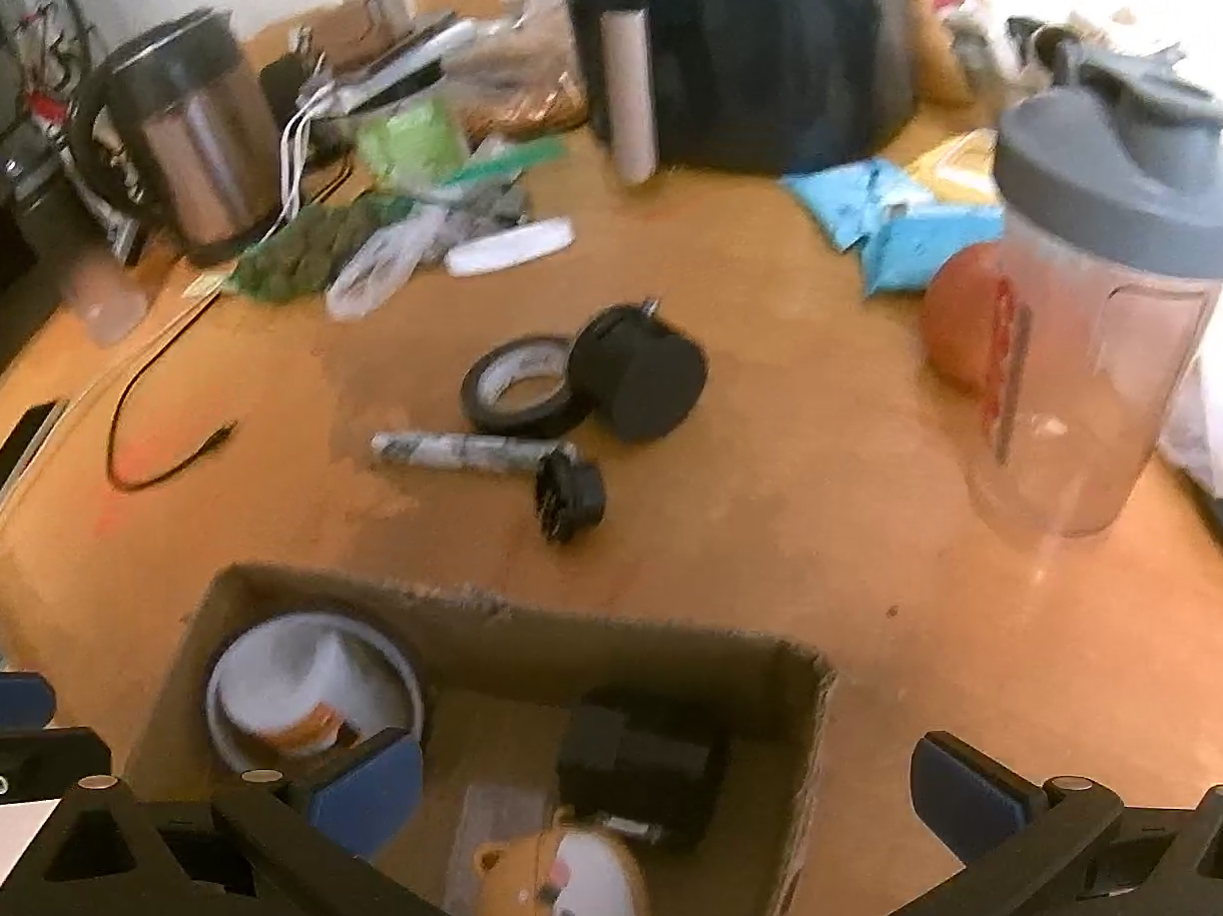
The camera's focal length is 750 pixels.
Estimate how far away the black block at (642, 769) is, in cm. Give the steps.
Actual span ≈ 5.3 cm
Edges: (558, 751), (721, 786)
Span in the image = √((721 - 558)² + (786 - 751)²) = 167 px
Distance = focal length × actual span / span in the image = 750 × 5.3 / 167 = 23.8 cm
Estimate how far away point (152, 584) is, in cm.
37.2
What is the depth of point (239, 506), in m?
0.395
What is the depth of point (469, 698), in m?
0.290
